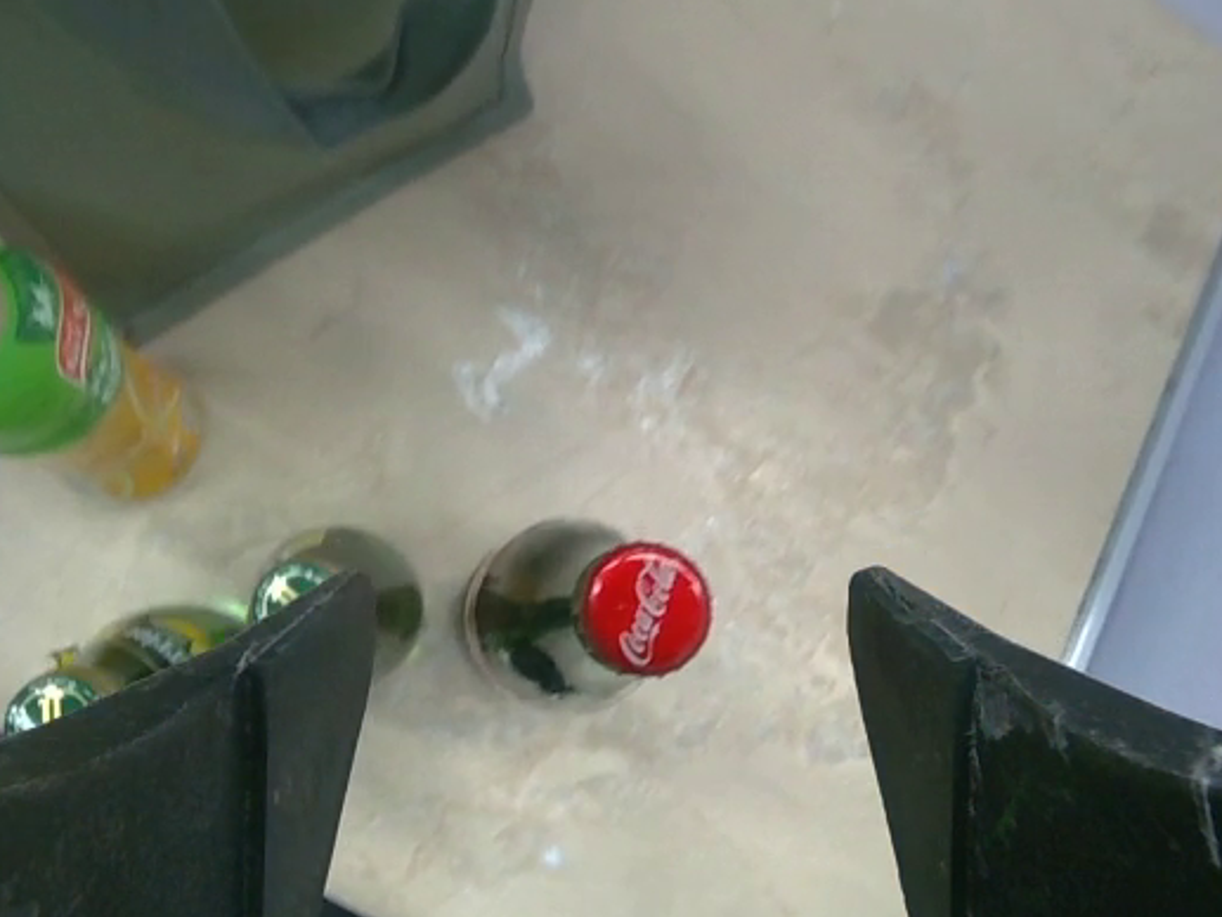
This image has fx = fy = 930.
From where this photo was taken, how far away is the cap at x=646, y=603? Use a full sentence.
The cap at x=646, y=603 sits 18.5 cm from the camera.
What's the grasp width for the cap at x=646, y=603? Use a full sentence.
To grasp the cap at x=646, y=603, the gripper must open about 2.6 cm.
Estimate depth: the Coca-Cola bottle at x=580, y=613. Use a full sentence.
The range from the camera to the Coca-Cola bottle at x=580, y=613 is 18.8 cm.
